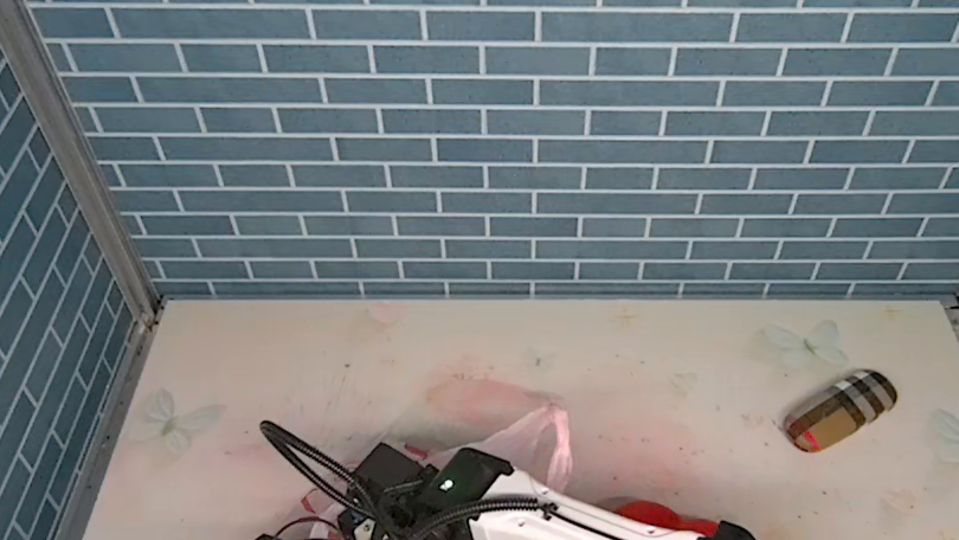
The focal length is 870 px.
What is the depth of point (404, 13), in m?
0.943
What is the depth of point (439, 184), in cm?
112.3
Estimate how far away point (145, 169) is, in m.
1.105
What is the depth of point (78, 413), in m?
1.108
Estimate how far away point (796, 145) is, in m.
1.072
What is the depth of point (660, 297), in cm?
125.4
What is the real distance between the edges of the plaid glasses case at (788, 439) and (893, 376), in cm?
17.3
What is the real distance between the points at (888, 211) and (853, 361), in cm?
20.5
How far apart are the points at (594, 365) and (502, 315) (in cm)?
15.7
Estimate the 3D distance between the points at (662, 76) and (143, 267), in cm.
75.6
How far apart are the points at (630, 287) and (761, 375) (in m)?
0.233
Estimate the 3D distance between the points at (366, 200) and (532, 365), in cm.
30.6
